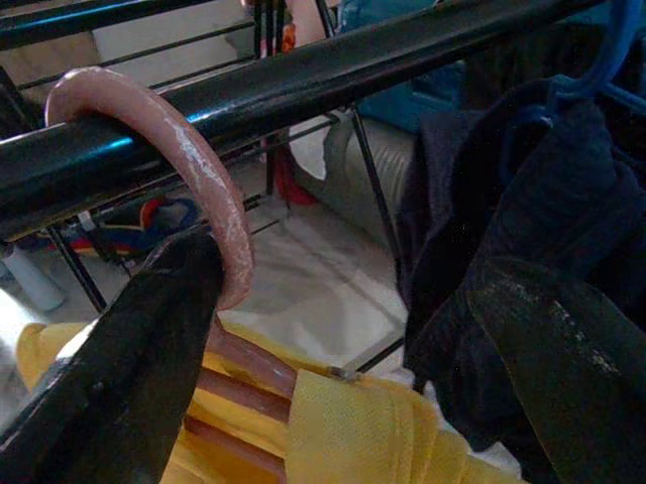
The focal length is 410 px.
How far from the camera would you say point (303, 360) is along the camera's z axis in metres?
0.132

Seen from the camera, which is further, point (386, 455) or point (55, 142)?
point (386, 455)

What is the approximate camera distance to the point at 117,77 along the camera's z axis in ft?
0.249

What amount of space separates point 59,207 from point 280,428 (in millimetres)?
90

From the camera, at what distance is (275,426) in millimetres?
131

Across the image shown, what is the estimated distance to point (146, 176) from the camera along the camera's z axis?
0.310 feet

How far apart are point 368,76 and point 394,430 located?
0.109m

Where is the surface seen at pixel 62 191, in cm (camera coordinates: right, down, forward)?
(-5.7, -1.1, 8.9)

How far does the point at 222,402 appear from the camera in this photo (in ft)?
0.450

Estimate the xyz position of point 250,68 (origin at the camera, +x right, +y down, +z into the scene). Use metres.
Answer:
(-0.021, -0.049, 0.116)

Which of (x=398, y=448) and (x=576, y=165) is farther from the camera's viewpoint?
(x=576, y=165)

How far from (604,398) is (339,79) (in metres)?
0.105

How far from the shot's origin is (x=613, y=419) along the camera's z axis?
0.061 m

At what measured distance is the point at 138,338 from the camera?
62 millimetres

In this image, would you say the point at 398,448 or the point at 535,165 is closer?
the point at 398,448

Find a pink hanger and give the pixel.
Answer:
[193, 171]

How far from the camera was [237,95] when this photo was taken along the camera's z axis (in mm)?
109

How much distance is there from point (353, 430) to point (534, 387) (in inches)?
2.16
